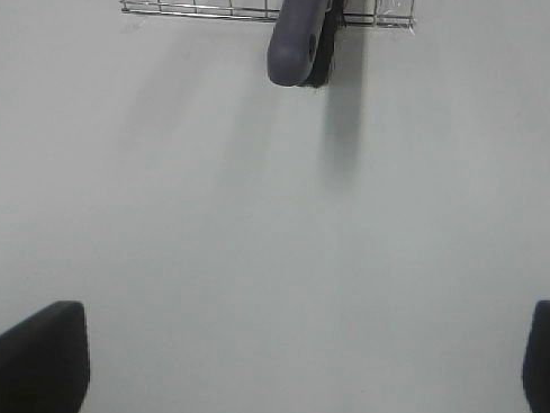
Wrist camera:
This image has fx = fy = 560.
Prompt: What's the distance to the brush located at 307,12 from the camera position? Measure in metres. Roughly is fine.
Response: 0.35

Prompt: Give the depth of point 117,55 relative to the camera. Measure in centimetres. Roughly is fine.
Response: 54

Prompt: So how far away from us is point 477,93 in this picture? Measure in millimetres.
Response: 496

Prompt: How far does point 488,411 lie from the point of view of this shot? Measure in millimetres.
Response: 331

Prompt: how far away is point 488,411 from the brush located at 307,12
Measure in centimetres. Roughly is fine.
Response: 26

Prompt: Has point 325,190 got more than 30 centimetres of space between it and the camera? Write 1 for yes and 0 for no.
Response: 1

